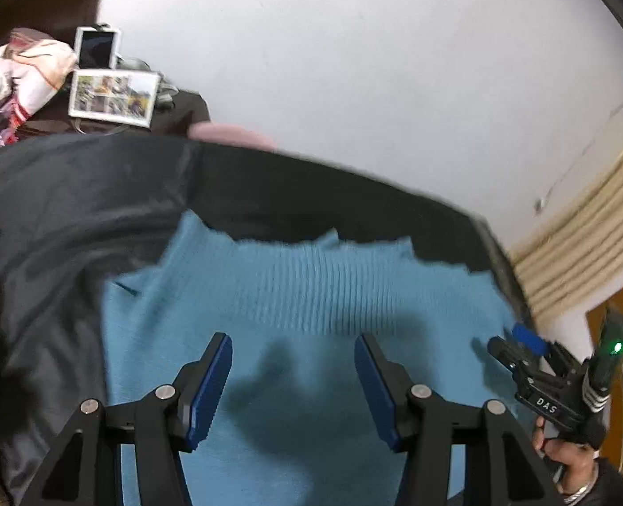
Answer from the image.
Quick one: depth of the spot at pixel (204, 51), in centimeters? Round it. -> 60cm
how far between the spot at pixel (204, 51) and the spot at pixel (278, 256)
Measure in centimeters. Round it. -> 77cm
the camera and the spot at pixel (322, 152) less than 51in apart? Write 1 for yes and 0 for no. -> 1
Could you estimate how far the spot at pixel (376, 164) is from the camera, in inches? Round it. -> 33in
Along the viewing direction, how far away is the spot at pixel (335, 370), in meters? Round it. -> 0.18m
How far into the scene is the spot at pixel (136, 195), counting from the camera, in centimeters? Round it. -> 22cm
